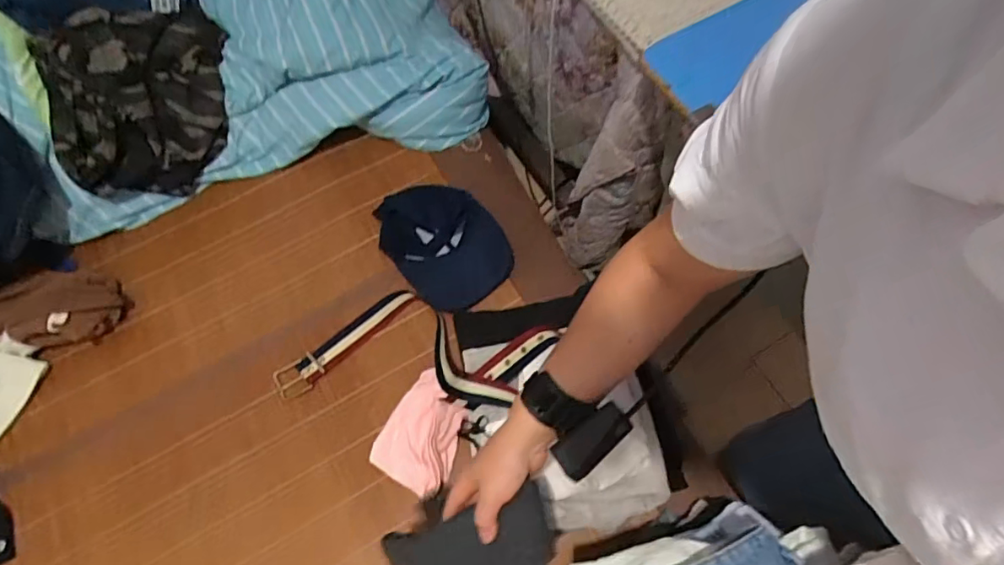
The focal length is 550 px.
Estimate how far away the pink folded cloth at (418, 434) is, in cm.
75.9
